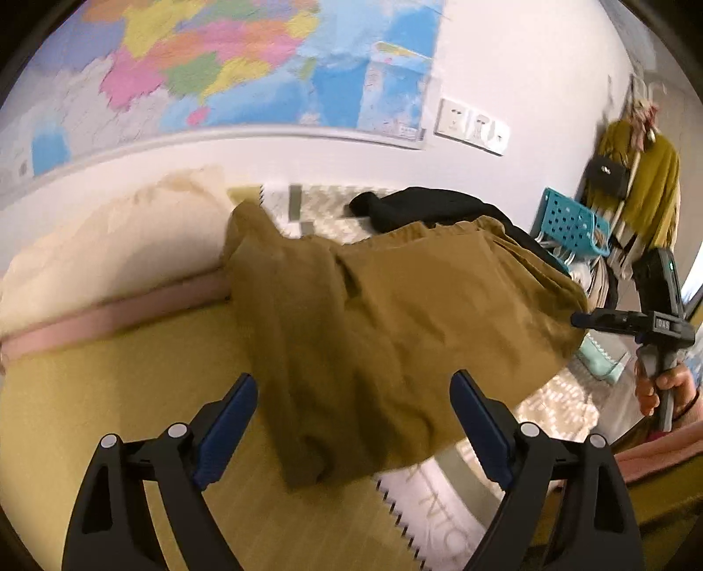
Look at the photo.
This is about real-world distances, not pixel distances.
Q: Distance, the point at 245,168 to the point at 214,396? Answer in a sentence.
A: The segment joining the point at 245,168 and the point at 214,396 has a length of 36.6 centimetres.
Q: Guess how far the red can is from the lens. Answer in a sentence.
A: This image doesn't seem to have a red can in it.
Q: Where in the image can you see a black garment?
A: 431,209
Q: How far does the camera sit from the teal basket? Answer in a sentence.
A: The range from the camera to the teal basket is 66.5 centimetres.
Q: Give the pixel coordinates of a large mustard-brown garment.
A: 396,316
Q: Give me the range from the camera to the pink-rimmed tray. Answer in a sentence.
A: There isn't a pink-rimmed tray in this view.
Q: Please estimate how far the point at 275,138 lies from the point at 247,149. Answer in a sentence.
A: The Euclidean distance from the point at 275,138 to the point at 247,149 measures 4.9 centimetres.
